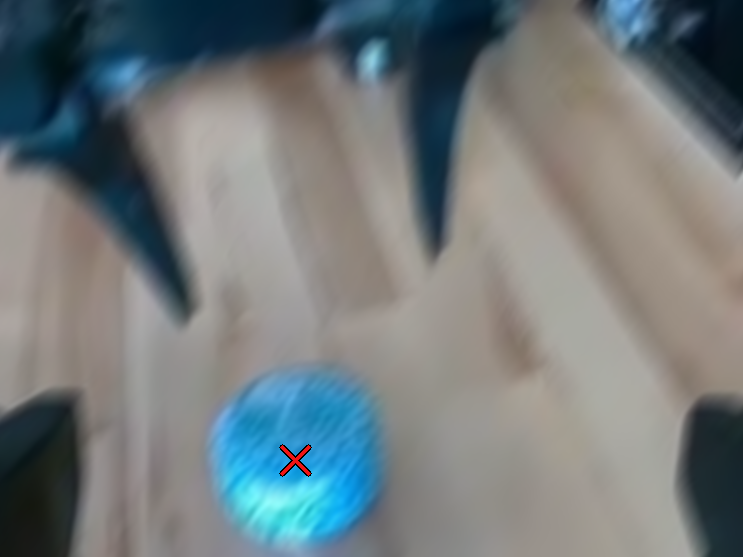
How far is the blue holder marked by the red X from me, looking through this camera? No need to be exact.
From the lens, the blue holder marked by the red X is about 367 mm away.
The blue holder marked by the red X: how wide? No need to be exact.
The blue holder marked by the red X measures 61 mm across.
